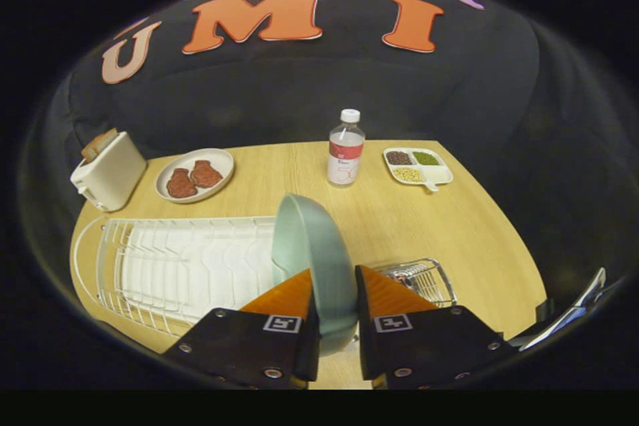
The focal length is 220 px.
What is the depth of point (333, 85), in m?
0.49
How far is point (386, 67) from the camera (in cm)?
46.1
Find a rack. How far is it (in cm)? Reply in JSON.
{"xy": [179, 266], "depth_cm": 28.0}
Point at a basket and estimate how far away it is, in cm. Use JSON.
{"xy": [422, 279], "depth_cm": 28.7}
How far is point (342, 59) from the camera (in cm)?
43.8
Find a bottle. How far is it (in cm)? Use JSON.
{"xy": [346, 149], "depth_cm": 37.7}
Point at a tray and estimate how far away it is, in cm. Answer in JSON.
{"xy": [419, 167], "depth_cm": 50.3}
